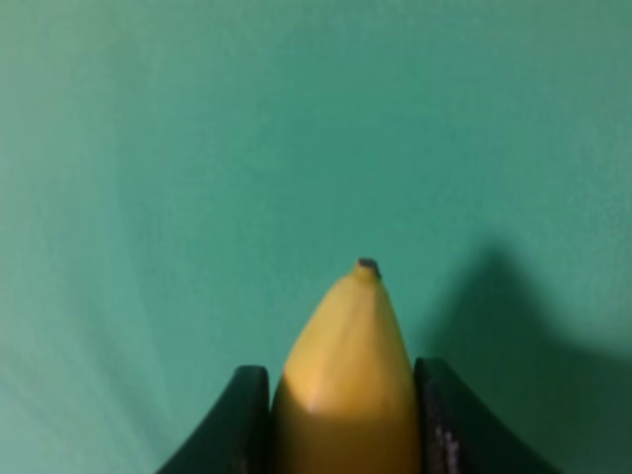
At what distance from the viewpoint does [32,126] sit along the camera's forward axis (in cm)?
17.6

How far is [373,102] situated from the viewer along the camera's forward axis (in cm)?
12.9

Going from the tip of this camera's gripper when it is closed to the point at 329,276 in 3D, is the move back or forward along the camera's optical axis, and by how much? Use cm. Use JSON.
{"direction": "forward", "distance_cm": 3.1}

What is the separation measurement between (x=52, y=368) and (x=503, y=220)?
17.2 centimetres

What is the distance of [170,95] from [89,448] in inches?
5.85

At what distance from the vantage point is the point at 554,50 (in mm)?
110

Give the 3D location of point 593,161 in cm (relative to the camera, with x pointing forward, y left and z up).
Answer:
(11.5, -5.3, 1.5)

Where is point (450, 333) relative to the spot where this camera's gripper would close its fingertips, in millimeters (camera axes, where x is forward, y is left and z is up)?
(22, -28, 9)

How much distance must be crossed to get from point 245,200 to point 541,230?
0.07 m

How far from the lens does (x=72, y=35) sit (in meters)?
0.16

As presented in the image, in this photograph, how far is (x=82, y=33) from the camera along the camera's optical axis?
155mm

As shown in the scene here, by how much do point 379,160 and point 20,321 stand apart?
154 millimetres

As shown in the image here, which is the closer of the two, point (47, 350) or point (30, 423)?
point (47, 350)

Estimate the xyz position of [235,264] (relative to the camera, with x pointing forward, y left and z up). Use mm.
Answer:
(163, 22, -6)

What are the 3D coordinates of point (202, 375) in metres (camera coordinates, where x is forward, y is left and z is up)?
(0.185, 0.035, -0.042)

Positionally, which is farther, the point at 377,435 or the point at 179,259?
the point at 179,259

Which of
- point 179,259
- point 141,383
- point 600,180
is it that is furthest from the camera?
point 141,383

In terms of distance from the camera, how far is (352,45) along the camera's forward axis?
12.6 centimetres

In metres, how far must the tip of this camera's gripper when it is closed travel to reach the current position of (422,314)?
0.03

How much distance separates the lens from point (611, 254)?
0.12m

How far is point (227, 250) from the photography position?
0.16 metres

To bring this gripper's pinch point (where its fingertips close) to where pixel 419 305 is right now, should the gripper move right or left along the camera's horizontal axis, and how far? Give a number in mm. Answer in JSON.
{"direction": "right", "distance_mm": 20}

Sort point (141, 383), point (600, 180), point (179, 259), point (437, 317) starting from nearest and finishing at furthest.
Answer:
1. point (600, 180)
2. point (437, 317)
3. point (179, 259)
4. point (141, 383)

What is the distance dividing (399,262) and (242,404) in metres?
0.06

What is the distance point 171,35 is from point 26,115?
2.36 inches

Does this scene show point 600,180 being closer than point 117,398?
Yes

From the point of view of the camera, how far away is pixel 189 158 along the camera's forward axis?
156 millimetres
